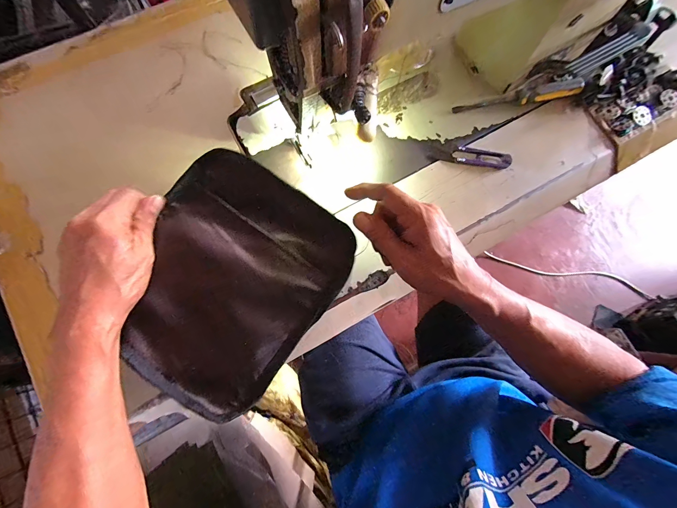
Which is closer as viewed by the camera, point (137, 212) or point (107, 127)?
point (137, 212)

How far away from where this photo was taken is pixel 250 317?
0.28m

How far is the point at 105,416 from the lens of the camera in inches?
9.41

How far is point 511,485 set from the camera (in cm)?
25.7

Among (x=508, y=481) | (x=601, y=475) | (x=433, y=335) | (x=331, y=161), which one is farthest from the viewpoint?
(x=433, y=335)

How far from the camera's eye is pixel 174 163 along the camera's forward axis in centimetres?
39.3

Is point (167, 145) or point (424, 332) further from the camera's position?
point (424, 332)

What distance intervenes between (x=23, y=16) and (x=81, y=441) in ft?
6.41

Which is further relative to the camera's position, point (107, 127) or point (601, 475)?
point (107, 127)

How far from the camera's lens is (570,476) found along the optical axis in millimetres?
239

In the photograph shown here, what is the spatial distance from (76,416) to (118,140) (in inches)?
13.02

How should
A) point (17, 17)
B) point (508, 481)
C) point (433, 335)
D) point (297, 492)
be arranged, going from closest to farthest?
1. point (508, 481)
2. point (433, 335)
3. point (297, 492)
4. point (17, 17)

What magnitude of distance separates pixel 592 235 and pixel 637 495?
4.235 feet

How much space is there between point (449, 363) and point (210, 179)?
44.0 centimetres

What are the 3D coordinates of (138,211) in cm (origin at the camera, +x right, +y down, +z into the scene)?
(-18.0, -3.9, 27.6)

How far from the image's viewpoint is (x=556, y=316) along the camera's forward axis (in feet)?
1.00

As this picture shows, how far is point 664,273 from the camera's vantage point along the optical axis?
1.27 metres

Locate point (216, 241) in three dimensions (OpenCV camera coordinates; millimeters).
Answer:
(-118, -12, 294)

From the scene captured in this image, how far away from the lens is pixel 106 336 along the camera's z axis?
0.790 ft

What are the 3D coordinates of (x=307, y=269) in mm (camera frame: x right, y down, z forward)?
(-30, 15, 293)

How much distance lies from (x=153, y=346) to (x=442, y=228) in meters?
0.28

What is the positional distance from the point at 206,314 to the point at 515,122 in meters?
0.44

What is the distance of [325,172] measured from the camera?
386mm
